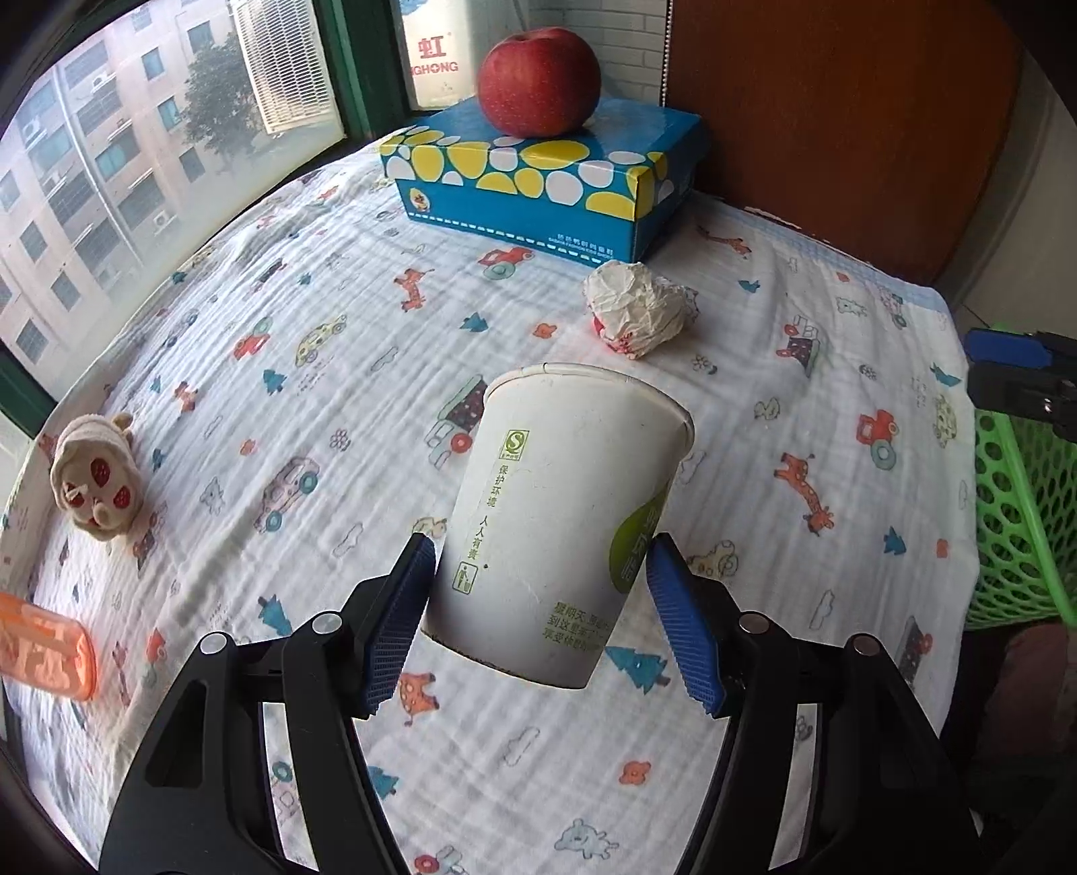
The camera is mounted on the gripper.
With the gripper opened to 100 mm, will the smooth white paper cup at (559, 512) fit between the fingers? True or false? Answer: true
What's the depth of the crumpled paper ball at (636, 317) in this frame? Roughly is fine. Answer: 210 mm
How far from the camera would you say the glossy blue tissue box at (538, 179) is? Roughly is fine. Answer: 226 mm
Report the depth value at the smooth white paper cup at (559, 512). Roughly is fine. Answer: 100 mm
